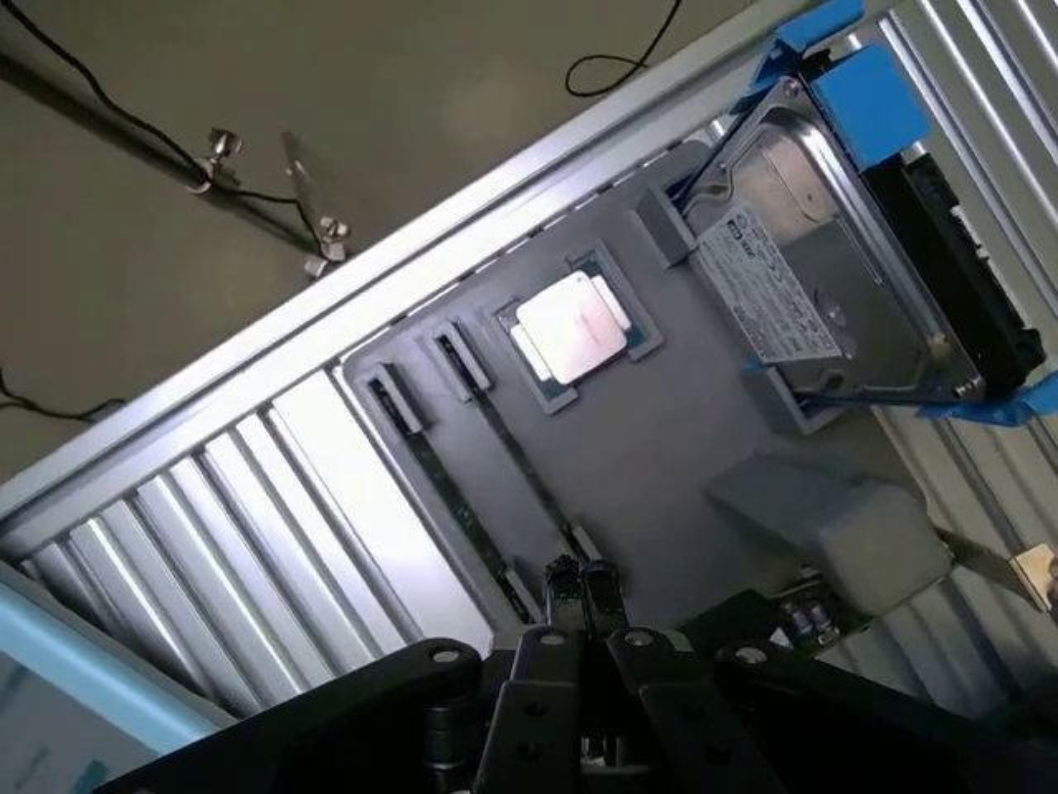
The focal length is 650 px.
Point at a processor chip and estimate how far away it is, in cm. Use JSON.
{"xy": [571, 330], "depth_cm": 29.7}
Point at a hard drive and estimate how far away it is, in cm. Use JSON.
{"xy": [802, 255], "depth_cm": 20.0}
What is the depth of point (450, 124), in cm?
116.7
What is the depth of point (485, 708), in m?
0.099
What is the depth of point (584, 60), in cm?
116.6
